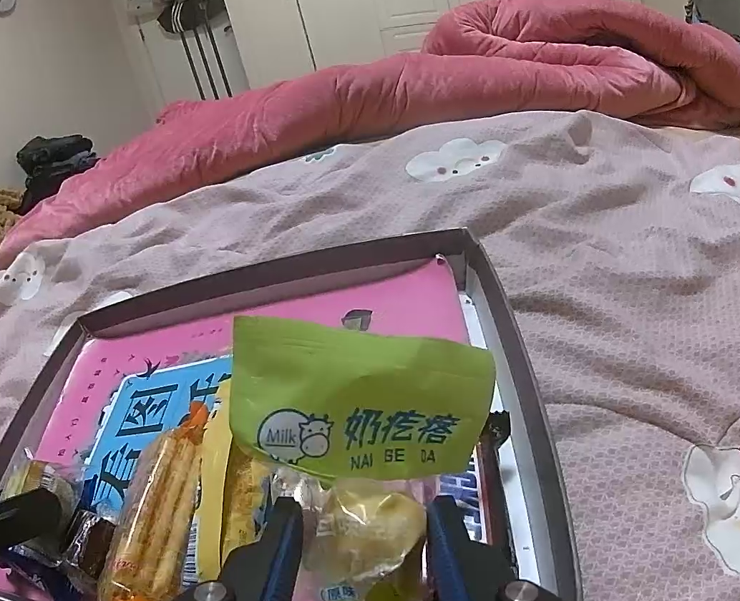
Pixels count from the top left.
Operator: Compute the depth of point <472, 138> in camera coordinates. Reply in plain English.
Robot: About 42 centimetres.
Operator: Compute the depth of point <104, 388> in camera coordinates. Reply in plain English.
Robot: About 26 centimetres.
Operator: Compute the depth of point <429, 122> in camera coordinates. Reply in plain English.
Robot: About 65 centimetres.
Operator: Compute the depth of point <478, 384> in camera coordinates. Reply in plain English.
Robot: About 12 centimetres.
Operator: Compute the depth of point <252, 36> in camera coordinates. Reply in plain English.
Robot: About 215 centimetres.
